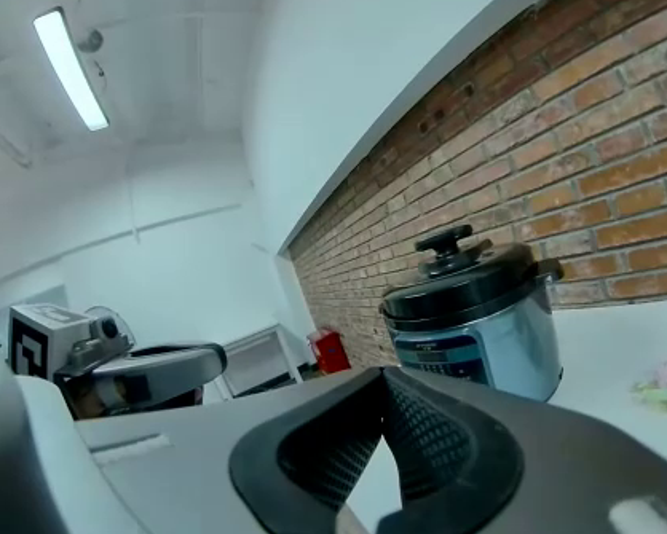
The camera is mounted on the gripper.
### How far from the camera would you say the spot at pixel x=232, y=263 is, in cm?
272 cm

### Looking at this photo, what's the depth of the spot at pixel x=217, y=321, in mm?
2590 mm

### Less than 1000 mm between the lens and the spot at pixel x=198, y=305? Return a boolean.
false

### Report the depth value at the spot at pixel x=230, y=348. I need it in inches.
94 in

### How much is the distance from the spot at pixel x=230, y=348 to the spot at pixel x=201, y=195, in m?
1.76 m

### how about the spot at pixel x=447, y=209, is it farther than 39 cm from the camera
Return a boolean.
true

